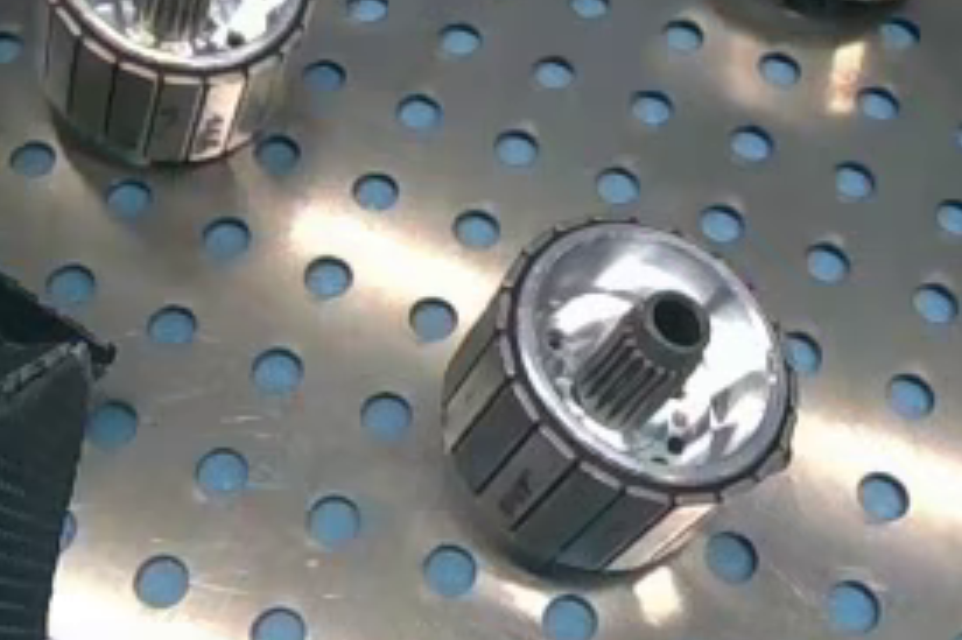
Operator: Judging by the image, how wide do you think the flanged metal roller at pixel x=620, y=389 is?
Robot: 4.4 cm.
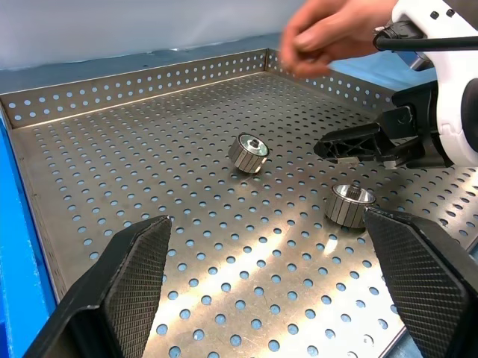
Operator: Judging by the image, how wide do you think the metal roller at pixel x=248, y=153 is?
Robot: 3.7 cm.
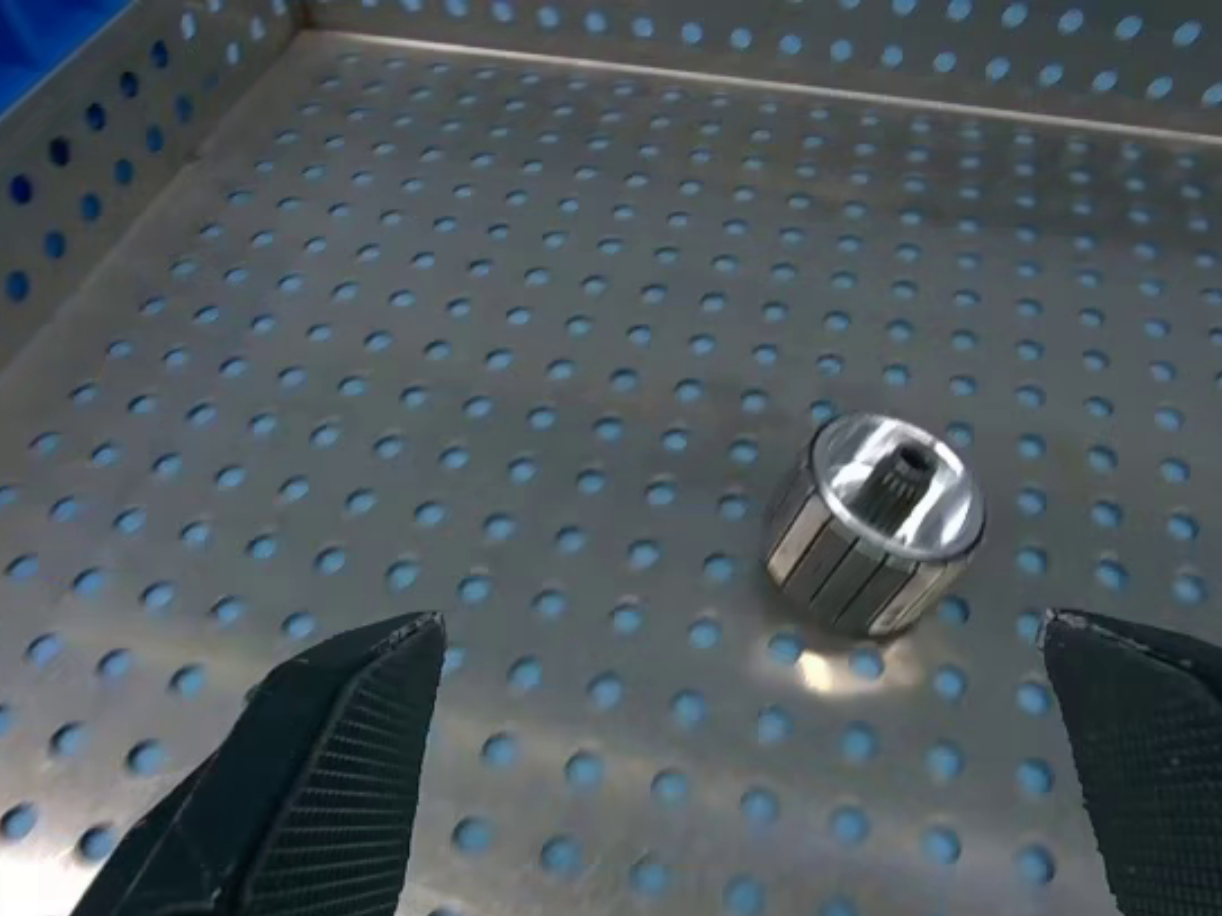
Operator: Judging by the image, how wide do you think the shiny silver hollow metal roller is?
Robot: 4.1 cm.
